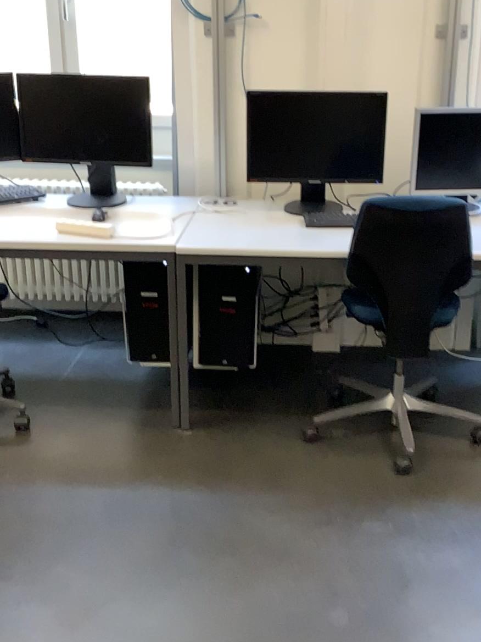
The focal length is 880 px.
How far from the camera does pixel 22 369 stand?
3.89 metres

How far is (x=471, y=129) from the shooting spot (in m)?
3.46

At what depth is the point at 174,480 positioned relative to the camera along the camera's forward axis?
301 centimetres

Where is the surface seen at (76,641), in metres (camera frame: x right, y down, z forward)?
(-0.42, 0.81, 2.26)

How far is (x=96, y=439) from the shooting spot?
3301 mm

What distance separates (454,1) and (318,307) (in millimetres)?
1436

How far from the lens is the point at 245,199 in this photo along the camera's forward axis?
150 inches

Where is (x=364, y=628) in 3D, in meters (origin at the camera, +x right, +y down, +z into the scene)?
(0.32, 0.80, 2.28)

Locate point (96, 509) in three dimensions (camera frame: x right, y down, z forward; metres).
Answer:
(-0.46, 0.60, 2.84)

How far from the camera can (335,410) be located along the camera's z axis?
338cm

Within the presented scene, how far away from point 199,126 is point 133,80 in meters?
0.38

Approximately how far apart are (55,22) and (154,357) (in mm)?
1815

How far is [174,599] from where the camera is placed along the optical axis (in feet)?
7.90

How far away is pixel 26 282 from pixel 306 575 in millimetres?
2617

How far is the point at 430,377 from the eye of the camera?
12.1 feet

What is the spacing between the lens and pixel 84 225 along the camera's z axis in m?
3.37
